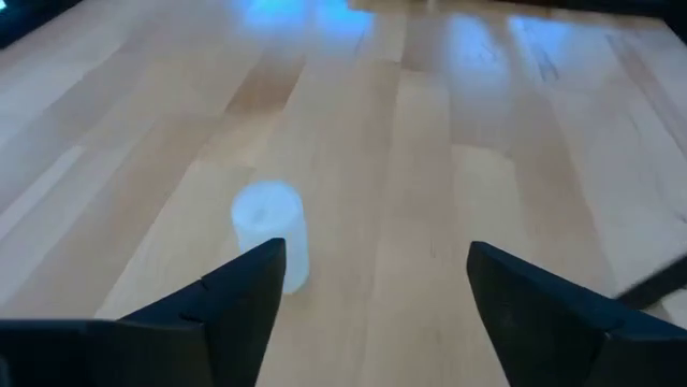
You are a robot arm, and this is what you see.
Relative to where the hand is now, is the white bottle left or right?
Left
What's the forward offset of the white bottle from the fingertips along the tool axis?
42mm
